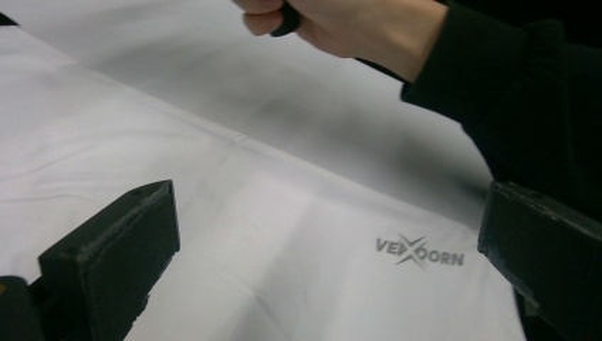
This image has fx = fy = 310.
Are the camera and the white table cover at <341, 93> separated by more than 13cm?
Yes.

What's the depth to the spot at pixel <391, 242>? Tell me briefly.
The depth is 21.2cm.

Which is closer: the spot at pixel <293, 63>, the spot at pixel <479, 19>? Tell me briefly.
I'd say the spot at pixel <479, 19>.

Camera-to-spot at pixel <252, 320> range? Tell me briefly.
Close to 15.3cm.

Checking: how far is the spot at pixel <467, 88> from my camera right now? Tell me briefly.
20.9cm from the camera.

From the viewpoint of this shot, is the spot at pixel <30, 61> under 40cm away?
Yes.

